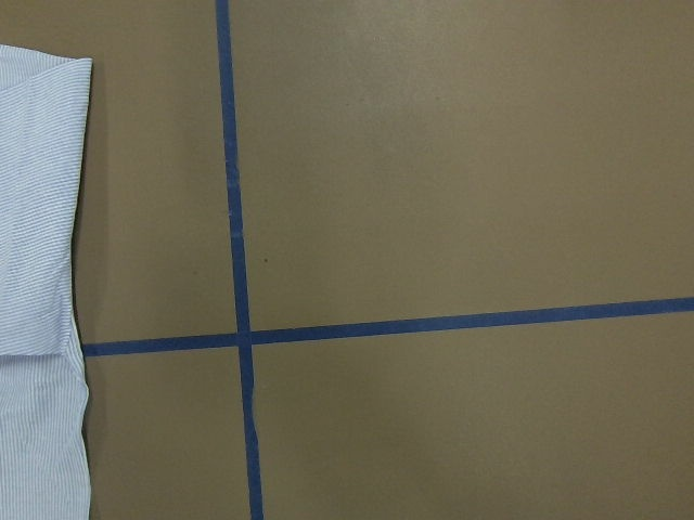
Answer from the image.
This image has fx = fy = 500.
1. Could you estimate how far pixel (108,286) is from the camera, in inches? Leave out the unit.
15
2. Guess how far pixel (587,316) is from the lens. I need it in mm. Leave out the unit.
365
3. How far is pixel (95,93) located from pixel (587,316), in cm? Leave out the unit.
40
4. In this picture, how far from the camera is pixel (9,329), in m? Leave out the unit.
0.37
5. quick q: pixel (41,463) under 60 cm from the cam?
Yes.
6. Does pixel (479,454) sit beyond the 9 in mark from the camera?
Yes.
